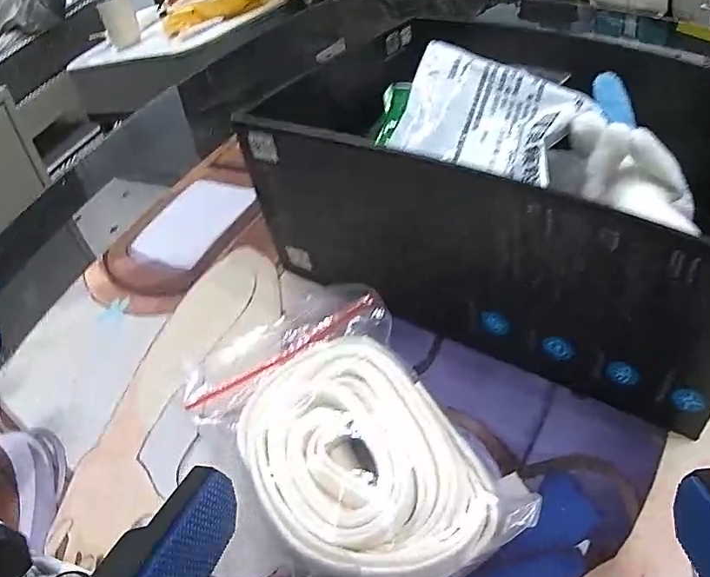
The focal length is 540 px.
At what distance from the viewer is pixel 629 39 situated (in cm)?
39.7

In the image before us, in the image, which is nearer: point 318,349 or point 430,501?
point 430,501

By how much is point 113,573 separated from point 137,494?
103mm

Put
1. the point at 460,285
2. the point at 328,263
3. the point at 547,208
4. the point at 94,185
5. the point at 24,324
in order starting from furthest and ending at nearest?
the point at 94,185, the point at 24,324, the point at 328,263, the point at 460,285, the point at 547,208

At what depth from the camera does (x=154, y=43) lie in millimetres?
1017

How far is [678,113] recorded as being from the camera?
0.18 m

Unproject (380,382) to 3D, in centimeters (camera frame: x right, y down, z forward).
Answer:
(0.7, 2.7, 15.1)

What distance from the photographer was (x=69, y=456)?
18.4cm

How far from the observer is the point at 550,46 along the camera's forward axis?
0.665 feet

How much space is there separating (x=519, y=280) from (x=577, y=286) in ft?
0.06

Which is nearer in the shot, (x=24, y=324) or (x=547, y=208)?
(x=547, y=208)

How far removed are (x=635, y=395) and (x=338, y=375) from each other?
0.09 meters

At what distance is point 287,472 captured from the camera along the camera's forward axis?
0.14 metres

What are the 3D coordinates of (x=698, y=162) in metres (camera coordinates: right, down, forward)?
(0.142, -0.057, 0.187)

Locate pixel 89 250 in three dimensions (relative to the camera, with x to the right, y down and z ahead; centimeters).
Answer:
(-16.2, -2.5, 29.4)

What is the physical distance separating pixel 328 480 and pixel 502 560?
0.173 feet

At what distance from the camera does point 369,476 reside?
13.5cm

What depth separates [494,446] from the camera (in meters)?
0.15

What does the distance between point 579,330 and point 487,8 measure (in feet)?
1.52

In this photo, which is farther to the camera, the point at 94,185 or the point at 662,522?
the point at 94,185

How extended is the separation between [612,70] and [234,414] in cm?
19.7

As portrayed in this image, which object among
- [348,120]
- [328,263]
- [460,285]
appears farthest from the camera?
[348,120]

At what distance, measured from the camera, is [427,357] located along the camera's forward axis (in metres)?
0.18
